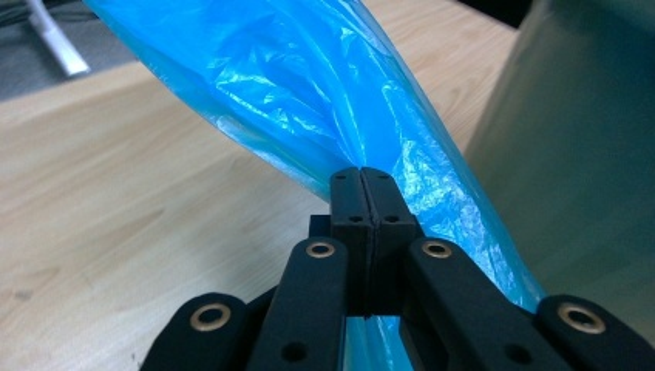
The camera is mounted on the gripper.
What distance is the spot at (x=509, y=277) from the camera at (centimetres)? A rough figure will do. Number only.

11

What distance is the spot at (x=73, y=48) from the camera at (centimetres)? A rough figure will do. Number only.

130

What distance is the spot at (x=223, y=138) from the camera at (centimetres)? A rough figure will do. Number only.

31

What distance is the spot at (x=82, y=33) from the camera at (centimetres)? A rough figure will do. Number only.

144

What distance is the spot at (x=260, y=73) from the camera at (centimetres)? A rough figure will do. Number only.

13

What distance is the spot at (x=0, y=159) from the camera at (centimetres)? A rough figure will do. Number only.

27

